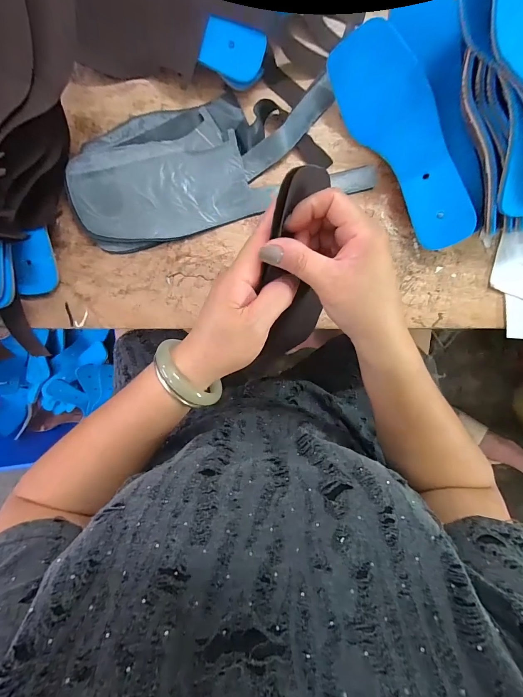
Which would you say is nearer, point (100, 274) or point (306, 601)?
point (306, 601)

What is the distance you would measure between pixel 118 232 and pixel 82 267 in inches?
2.33

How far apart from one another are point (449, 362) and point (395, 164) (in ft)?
2.943

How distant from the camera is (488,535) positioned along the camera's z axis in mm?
242

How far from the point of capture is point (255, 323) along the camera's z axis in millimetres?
227

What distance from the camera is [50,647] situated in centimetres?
14.4

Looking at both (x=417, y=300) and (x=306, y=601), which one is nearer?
(x=306, y=601)

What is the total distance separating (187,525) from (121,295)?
26.2 centimetres

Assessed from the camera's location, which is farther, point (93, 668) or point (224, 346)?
point (224, 346)

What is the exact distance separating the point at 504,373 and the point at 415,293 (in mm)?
889

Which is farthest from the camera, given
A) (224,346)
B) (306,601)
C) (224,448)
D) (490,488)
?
(490,488)

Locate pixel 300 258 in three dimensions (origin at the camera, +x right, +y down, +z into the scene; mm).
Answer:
(28, -64, 221)

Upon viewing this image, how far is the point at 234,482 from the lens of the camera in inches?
9.09

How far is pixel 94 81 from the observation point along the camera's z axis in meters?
0.364

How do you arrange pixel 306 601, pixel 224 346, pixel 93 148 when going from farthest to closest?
pixel 93 148
pixel 224 346
pixel 306 601

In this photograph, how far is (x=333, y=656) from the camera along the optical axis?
0.507 ft

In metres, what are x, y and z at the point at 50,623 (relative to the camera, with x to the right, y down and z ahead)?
(-0.100, 0.131, 0.147)

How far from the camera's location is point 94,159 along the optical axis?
34.2cm

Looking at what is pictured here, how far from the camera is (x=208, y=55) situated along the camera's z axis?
33.4 cm

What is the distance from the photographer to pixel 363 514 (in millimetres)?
206

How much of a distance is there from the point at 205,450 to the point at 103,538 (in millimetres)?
97

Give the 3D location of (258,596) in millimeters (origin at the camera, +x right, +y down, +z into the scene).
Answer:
(-2, 138, 173)

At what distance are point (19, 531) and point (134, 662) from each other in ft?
0.544
